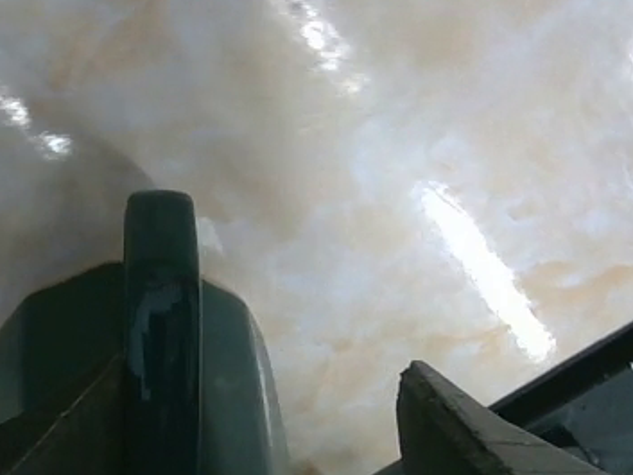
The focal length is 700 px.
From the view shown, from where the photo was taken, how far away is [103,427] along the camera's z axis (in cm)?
11.5

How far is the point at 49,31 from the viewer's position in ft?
0.51

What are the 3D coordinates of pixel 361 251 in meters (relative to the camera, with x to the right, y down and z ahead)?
(0.013, 0.005, 0.212)

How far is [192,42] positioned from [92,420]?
94mm

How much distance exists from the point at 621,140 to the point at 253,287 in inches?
4.53

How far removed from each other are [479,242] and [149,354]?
0.12m

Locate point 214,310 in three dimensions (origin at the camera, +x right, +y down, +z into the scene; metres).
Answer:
(-0.028, 0.020, 0.186)

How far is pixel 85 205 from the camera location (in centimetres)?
18.1

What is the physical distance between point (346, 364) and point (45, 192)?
0.12 m

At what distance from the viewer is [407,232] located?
212mm

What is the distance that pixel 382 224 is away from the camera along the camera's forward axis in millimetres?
208

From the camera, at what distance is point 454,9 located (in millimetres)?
177

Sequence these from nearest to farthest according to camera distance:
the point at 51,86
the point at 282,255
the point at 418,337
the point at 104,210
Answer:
the point at 51,86, the point at 104,210, the point at 282,255, the point at 418,337

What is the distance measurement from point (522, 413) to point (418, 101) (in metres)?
0.15

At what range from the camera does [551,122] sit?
202 mm

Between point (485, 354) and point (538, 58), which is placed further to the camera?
point (485, 354)

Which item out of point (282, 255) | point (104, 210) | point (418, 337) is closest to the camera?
point (104, 210)

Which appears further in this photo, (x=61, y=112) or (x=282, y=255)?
(x=282, y=255)

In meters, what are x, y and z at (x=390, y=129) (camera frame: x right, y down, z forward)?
(0.019, -0.028, 0.191)

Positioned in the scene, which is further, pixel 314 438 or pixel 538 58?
pixel 314 438

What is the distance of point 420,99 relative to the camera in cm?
18.8

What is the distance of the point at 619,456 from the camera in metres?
0.30

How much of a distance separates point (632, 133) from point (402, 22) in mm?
82
